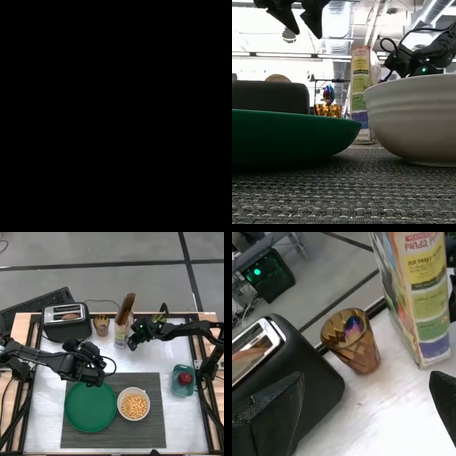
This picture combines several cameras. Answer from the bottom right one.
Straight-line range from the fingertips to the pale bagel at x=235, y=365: 0.22 meters.
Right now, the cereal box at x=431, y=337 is 0.21 meters from the gripper tips.
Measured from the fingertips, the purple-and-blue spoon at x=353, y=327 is 0.23 meters away.
